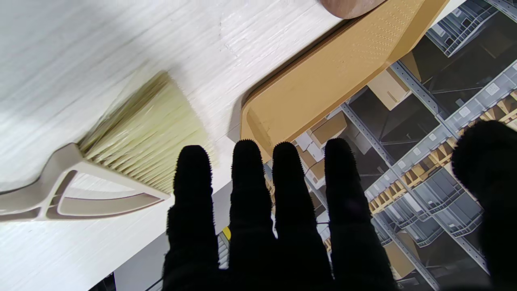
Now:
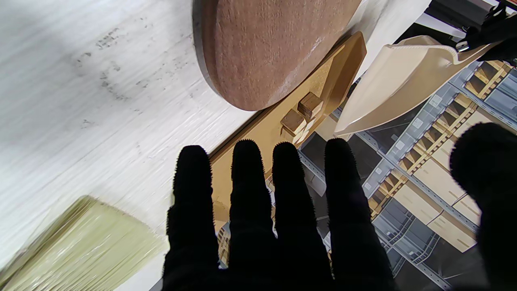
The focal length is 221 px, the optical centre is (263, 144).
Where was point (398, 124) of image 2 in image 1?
[467, 88]
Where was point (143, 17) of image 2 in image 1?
out of view
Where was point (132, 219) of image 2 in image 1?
[195, 122]
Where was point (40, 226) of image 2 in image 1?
[123, 92]
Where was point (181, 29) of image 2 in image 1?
out of view
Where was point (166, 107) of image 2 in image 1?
out of view
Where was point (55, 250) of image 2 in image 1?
[131, 128]
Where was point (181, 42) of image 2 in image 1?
out of view
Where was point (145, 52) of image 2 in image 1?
out of view
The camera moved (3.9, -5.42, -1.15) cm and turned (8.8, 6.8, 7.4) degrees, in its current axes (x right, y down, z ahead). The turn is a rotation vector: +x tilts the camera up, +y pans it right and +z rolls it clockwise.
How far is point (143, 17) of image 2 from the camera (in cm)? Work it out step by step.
In image 1: out of view, so can't triangulate
Estimated depth: about 11.2 cm
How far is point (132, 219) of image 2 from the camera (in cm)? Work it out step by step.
In image 1: (195, 122)
Lens distortion: small
With the camera's turn undone = (195, 122) rotated by (-8.8, -6.8, -7.4) degrees = (165, 167)
Parallax in y = 167 - 219 = -52 px
Pixels from centre = 167 - 144 = 23 px
Depth = (focal length * move down - pixels from centre * move ahead) / parallax = (221 * (-5.42) - 23 * (-1.15)) / (-52) = (-1197.82 - (-26.45)) / (-52) = -1171.37 / (-52) = 22.5 cm
